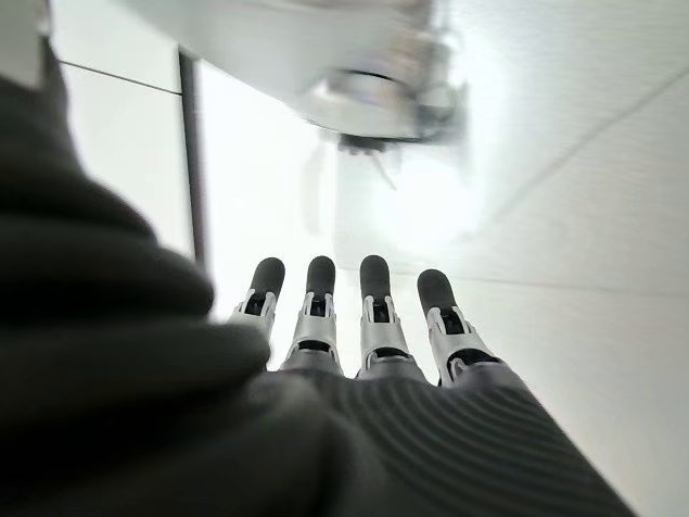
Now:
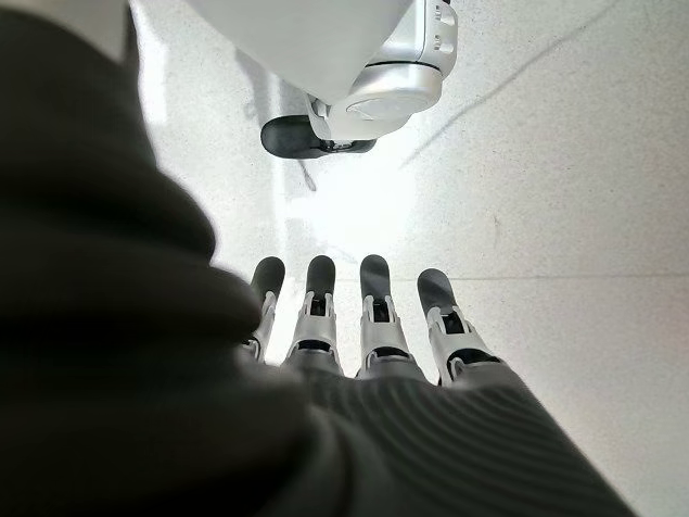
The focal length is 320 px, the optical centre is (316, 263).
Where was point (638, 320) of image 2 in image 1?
out of view
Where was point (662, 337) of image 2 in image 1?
out of view
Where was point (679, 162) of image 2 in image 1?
out of view
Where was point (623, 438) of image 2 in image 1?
out of view
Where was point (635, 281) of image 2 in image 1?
out of view
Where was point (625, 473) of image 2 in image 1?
out of view
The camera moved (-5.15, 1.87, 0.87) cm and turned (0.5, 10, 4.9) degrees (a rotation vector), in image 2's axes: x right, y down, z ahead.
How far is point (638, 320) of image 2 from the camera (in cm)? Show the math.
In image 1: out of view, so can't triangulate
Depth by eye: about 52.1 cm
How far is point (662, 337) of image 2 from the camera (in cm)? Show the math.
In image 1: out of view, so can't triangulate
Depth by eye: about 52.3 cm
